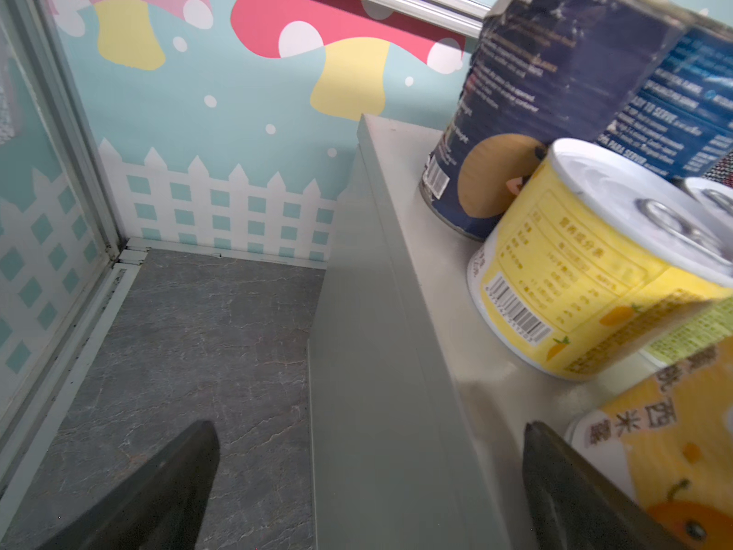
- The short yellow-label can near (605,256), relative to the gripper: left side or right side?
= right
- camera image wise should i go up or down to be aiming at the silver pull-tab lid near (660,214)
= up
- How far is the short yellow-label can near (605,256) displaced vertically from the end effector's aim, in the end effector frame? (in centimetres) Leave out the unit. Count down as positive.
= -4.9
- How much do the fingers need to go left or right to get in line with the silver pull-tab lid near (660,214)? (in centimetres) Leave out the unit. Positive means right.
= 10.7
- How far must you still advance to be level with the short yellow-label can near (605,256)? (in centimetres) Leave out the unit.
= 2.1
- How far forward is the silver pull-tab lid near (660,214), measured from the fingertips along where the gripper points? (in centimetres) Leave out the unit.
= 4.3
